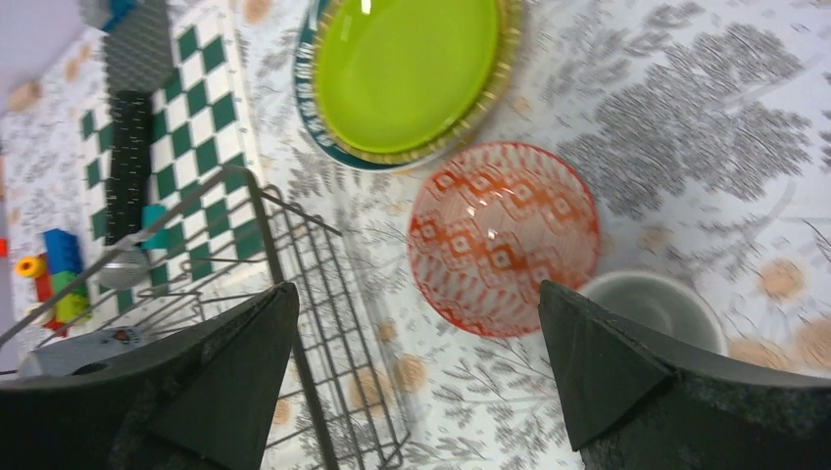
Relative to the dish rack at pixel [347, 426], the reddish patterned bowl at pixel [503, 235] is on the right in the image.
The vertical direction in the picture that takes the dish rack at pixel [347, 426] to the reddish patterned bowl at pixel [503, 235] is up.
